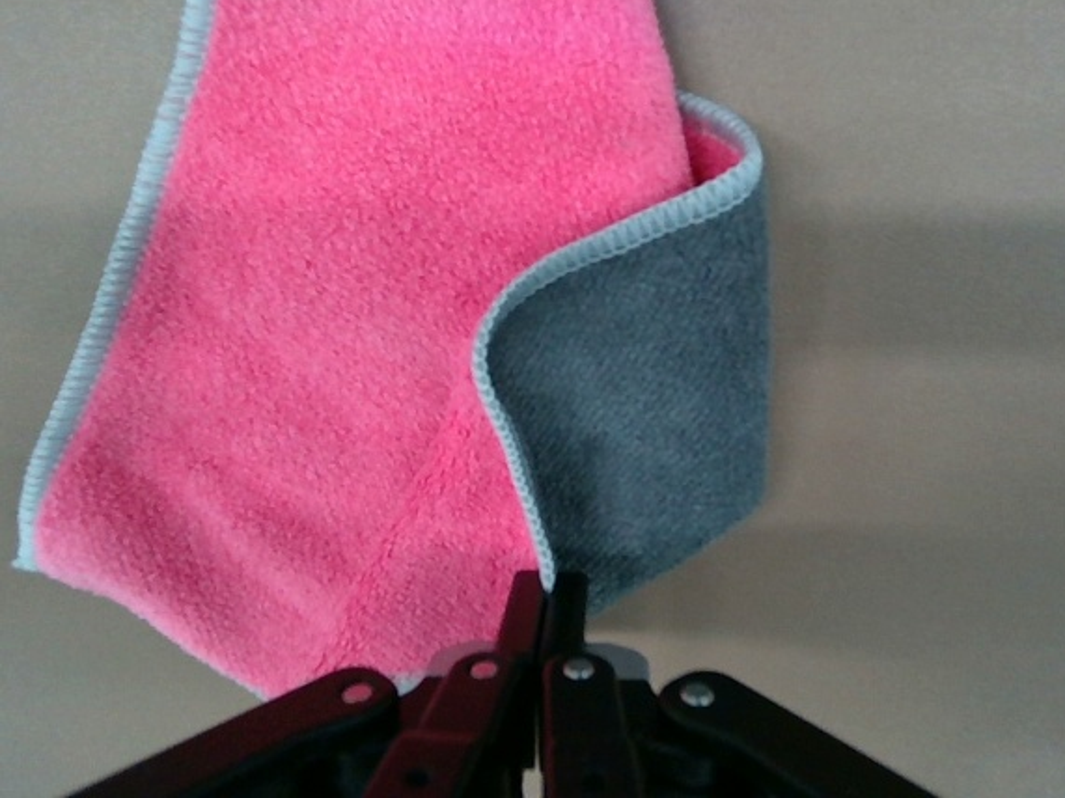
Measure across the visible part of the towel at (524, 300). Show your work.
Physical span: about 15.6 cm
Edges: (97, 300), (769, 300)
Span in the image = 769 - 97 = 672 px
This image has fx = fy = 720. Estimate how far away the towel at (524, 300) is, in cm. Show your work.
Distance from the camera = focal length * physical span / span in the image = 720 * 15.6 / 672 = 16.7 cm
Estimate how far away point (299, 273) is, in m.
0.163
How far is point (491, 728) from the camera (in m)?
0.101
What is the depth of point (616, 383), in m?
0.151
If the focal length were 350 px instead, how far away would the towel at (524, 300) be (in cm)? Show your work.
Distance from the camera = focal length * physical span / span in the image = 350 * 15.6 / 672 = 8.1 cm
